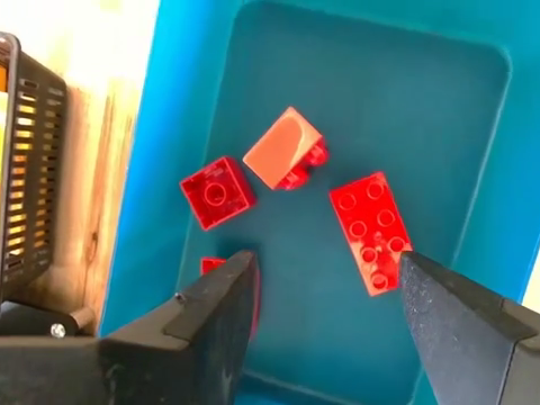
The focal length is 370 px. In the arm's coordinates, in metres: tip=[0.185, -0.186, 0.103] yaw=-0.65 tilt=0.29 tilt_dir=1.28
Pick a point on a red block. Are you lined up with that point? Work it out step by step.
Red block: at (361, 201)
Going straight down, the gripper lands at: (337, 229)
Error right in the image ≈ 0.013 m
Error up in the image ≈ 0.015 m
Image right, in the arm's axes = (cos(yaw), sin(yaw)) = (cos(-0.65), sin(-0.65)) = (0.796, -0.605)
Image up, in the arm's axes = (-sin(yaw), cos(yaw)) = (0.605, 0.796)
Move = error right × image right + error up × image up = 0.013 × (0.796, -0.605) + 0.015 × (0.605, 0.796) = (0.019, 0.004) m
Goal = tip + move = (0.185, -0.186) + (0.019, 0.004) = (0.204, -0.182) m
Distance to move = √(0.019² + 0.004²) = 0.019 m
Lined up (within 0.02 m)? 0.019 < 0.02, so yes
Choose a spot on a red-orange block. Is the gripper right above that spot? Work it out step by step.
Red-orange block: at (289, 150)
Going straight down, the gripper lands at: (337, 229)
Error right in the image ≈ -0.020 m
Error up in the image ≈ 0.040 m
Image right, in the arm's axes = (cos(yaw), sin(yaw)) = (cos(-0.65), sin(-0.65)) = (0.796, -0.605)
Image up, in the arm's axes = (-sin(yaw), cos(yaw)) = (0.605, 0.796)
Move = error right × image right + error up × image up = -0.020 × (0.796, -0.605) + 0.040 × (0.605, 0.796) = (0.008, 0.044) m
Goal = tip + move = (0.185, -0.186) + (0.008, 0.044) = (0.193, -0.142) m
Distance to move = √(0.008² + 0.044²) = 0.045 m
Lined up (within 0.02 m)? 0.045 ≥ 0.02, so no
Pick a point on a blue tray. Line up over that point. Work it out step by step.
Blue tray: at (439, 86)
Going straight down, the gripper lands at: (337, 229)
Error right in the image ≈ 0.059 m
Error up in the image ≈ 0.081 m
Image right, in the arm's axes = (cos(yaw), sin(yaw)) = (cos(-0.65), sin(-0.65)) = (0.796, -0.605)
Image up, in the arm's axes = (-sin(yaw), cos(yaw)) = (0.605, 0.796)
Move = error right × image right + error up × image up = 0.059 × (0.796, -0.605) + 0.081 × (0.605, 0.796) = (0.096, 0.029) m
Goal = tip + move = (0.185, -0.186) + (0.096, 0.029) = (0.281, -0.157) m
Distance to move = √(0.096² + 0.029²) = 0.100 m
Lined up to begin with (within 0.02 m)? 0.100 ≥ 0.02, so no
